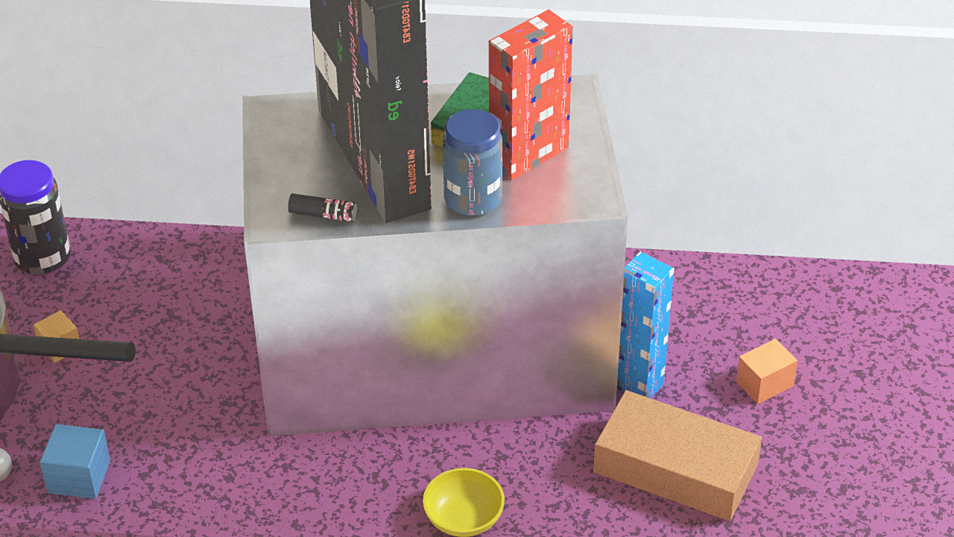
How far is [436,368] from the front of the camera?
7.310ft

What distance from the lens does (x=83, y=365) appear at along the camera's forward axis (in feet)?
7.750

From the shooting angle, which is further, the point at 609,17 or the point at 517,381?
the point at 609,17

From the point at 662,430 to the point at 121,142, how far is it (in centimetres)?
103.7

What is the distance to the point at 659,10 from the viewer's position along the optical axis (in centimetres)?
393.0

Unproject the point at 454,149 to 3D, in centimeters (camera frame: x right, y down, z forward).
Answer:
(-2.3, -12.2, 203.9)

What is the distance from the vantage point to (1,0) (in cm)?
270.3

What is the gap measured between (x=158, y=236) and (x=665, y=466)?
745 mm

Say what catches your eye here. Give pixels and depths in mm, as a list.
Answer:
- bowl (463, 502): 2206 mm
- box (531, 90): 2069 mm

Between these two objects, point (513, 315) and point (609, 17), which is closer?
point (513, 315)

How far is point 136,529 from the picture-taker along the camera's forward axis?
86.13 inches

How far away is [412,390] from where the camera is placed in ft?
7.381

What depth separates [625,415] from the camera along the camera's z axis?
7.334 feet

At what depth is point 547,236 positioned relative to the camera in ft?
6.885

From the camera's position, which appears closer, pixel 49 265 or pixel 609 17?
pixel 49 265

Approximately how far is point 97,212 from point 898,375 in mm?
1256

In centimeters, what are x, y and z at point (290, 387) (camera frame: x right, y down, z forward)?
(-21.0, 13.4, 222.7)

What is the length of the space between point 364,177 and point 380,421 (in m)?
0.321
